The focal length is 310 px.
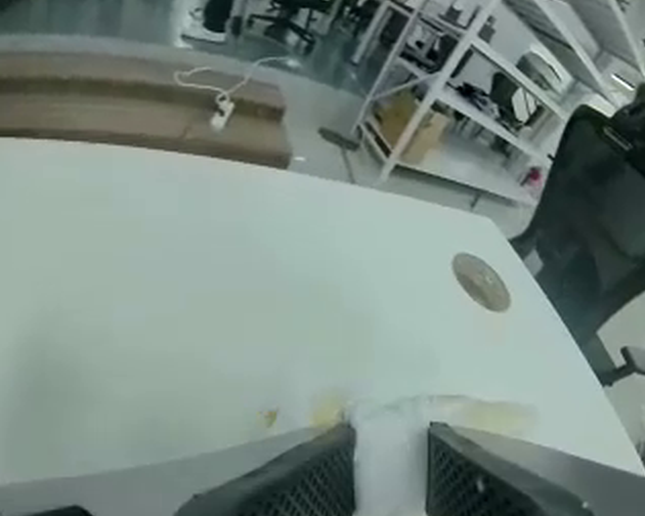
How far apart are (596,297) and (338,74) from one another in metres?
2.484

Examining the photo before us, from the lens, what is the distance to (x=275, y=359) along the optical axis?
0.411ft

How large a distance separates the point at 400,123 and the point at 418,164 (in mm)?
317

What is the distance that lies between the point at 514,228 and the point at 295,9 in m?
2.871

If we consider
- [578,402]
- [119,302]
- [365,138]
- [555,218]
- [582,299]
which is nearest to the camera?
[119,302]

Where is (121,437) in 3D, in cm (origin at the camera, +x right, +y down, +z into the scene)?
(-6.8, 5.6, 8.7)

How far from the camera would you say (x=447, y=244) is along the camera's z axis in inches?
9.18

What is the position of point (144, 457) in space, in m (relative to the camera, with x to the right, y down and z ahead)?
(-0.060, 0.062, 0.085)

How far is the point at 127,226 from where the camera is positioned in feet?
0.473

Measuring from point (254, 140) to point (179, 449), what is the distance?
66.73 inches

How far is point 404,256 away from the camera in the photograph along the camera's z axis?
202mm

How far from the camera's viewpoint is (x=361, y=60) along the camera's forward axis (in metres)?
3.053

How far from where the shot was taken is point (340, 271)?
173 millimetres

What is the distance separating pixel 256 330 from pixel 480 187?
2614 millimetres

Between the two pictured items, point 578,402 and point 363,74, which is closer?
point 578,402

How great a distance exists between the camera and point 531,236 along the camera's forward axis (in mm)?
757

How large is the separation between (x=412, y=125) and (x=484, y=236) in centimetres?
168.9

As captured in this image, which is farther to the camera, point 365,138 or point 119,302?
point 365,138

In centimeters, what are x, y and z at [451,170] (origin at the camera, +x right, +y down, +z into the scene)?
(98.4, -69.8, 223.8)

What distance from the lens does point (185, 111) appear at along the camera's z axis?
59.84 inches

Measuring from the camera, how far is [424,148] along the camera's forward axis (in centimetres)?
187.5

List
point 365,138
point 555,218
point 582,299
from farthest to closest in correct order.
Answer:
point 365,138 > point 555,218 > point 582,299

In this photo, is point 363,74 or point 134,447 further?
point 363,74
